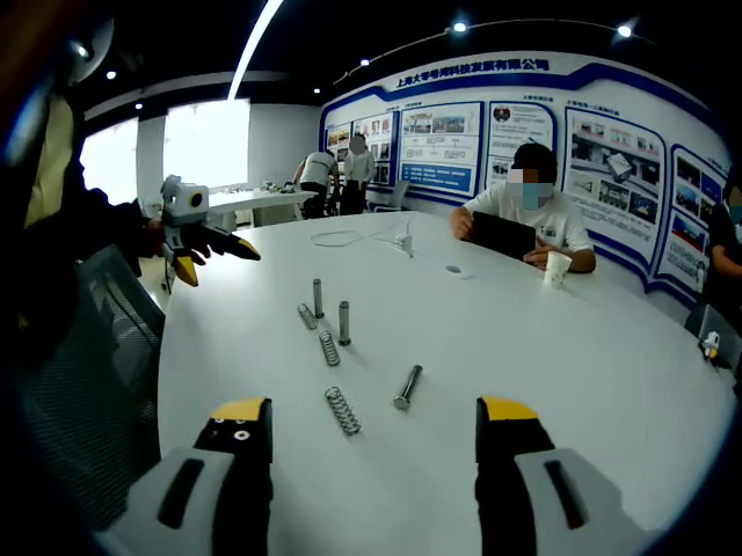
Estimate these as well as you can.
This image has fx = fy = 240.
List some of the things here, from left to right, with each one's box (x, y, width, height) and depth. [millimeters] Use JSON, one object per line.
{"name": "metal spring", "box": [298, 303, 20, 27], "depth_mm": 352}
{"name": "metal spring", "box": [319, 331, 22, 35], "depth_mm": 299}
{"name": "metal spring", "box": [325, 387, 36, 49], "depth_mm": 194}
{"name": "metal bolt", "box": [339, 301, 12, 45], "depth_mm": 302}
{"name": "metal bolt", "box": [393, 365, 29, 45], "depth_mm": 218}
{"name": "white paper cup", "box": [544, 251, 28, 34], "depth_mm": 488}

